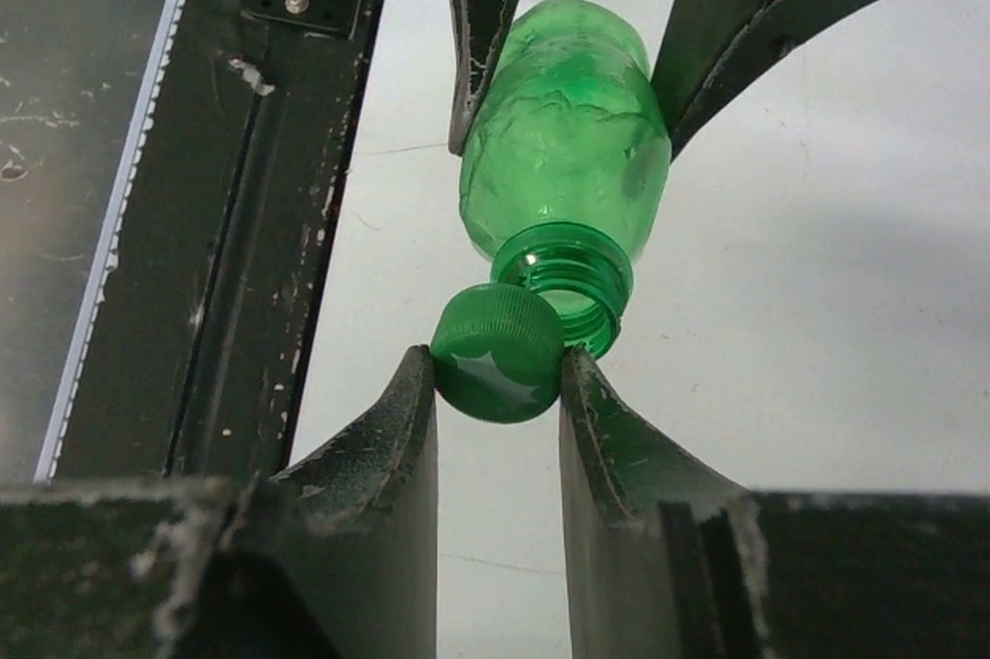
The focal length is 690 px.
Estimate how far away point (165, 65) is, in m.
0.427
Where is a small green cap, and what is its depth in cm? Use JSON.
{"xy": [498, 342], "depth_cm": 13.1}
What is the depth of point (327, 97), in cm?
44.0
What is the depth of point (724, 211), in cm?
46.6
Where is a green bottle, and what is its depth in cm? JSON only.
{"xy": [567, 152], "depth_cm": 16.9}
